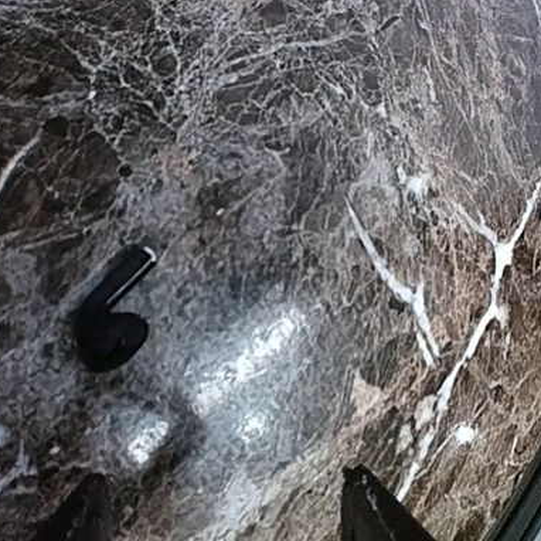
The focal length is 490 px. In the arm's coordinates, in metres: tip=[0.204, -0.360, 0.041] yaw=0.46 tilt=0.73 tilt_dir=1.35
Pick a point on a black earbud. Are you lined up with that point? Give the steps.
Black earbud: pixel (114, 320)
Spot straight below the gripper: (174, 458)
Gap right in the picture ≈ -0.016 m
Gap up in the picture ≈ 0.037 m
Picture right, in the arm's axes = (cos(yaw), sin(yaw)) = (cos(0.46), sin(0.46)) = (0.896, 0.444)
Picture up, in the arm's axes = (-sin(yaw), cos(yaw)) = (-0.444, 0.896)
Move = gap right · picture right + gap up · picture up = -0.016 · (0.896, 0.444) + 0.037 · (-0.444, 0.896) = (-0.031, 0.026) m
Target = tip + move = (0.204, -0.360) + (-0.031, 0.026) = (0.173, -0.334) m
Length of the move = √((-0.031)² + 0.026²) = 0.040 m
Lined up (within 0.02 m)? 0.040 ≥ 0.02, so no
